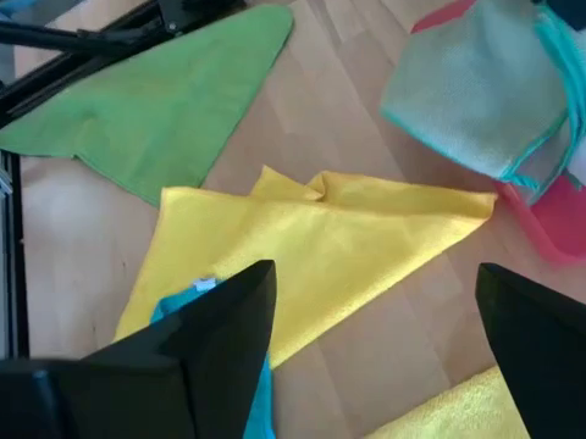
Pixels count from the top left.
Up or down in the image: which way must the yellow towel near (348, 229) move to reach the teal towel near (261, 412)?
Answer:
Down.
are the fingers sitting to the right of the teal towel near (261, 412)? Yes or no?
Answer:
Yes.
